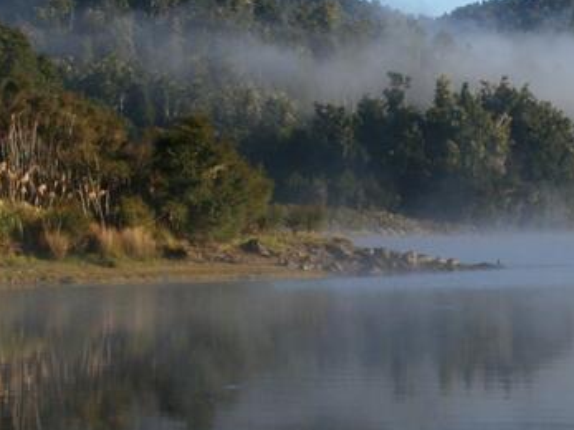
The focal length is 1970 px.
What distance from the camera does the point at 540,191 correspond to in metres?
70.5

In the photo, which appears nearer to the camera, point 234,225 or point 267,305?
point 267,305

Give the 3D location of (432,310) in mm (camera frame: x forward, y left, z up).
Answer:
(21807, -1615, -1055)

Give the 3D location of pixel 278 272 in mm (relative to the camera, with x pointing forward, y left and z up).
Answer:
(30753, 128, -891)

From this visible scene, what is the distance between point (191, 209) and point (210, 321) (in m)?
12.0

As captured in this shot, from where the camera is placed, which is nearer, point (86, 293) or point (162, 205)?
point (86, 293)

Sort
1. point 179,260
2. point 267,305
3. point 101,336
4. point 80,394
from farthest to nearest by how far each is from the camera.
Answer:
1. point 179,260
2. point 267,305
3. point 101,336
4. point 80,394

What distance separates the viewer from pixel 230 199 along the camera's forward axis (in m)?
31.8

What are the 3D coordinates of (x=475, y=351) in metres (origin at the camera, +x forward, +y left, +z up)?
(16.09, -1.54, -1.12)

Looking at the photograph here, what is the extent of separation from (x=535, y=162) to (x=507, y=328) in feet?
173

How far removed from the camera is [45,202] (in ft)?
102

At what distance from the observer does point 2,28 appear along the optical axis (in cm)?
6106

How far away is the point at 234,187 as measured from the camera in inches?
1256

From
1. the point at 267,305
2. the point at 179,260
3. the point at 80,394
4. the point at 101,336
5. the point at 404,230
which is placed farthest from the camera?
the point at 404,230

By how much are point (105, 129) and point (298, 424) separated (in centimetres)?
2277

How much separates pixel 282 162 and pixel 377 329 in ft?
175

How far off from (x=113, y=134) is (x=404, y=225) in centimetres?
3140

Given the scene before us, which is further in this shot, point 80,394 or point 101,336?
point 101,336

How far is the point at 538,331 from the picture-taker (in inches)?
717

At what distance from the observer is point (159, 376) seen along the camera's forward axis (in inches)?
553

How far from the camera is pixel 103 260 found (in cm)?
2889

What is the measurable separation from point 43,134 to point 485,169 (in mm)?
37474

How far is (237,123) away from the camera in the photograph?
75.1m
